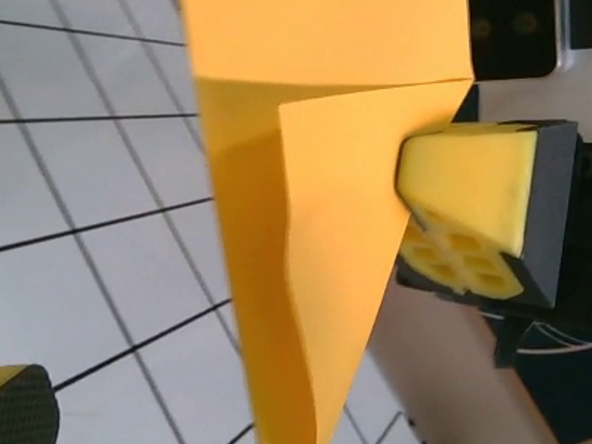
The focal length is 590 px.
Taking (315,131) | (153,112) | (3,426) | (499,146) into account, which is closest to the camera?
(3,426)

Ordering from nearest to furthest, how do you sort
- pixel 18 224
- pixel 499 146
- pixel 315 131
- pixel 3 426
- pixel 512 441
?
pixel 3 426 → pixel 315 131 → pixel 499 146 → pixel 18 224 → pixel 512 441

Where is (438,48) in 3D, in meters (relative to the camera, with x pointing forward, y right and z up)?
(0.165, 0.041, 0.050)

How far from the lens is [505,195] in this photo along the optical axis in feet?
0.51

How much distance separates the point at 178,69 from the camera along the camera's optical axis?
675 millimetres

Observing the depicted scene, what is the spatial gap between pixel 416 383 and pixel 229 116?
2.279 ft

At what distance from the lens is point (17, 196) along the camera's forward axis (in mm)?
433

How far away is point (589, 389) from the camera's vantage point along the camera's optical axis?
66.2cm

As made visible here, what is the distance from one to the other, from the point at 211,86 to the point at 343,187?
0.122 ft

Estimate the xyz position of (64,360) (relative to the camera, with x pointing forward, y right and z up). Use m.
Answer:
(0.401, -0.153, -0.091)

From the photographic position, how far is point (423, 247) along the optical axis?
0.18 meters

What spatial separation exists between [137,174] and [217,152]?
433 mm

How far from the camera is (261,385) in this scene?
131mm

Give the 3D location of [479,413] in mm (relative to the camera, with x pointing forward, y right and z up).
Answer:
(728, 227, -235)

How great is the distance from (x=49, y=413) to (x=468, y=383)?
2.301 feet

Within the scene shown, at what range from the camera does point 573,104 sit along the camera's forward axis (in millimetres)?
217

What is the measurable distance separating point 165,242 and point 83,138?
0.374ft

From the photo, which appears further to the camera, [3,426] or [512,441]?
[512,441]

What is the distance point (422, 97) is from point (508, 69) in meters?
0.08

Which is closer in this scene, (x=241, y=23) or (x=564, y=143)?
(x=241, y=23)

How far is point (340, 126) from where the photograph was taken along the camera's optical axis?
0.13 m

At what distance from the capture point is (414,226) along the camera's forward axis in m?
0.17

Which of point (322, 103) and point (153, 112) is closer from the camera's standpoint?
point (322, 103)
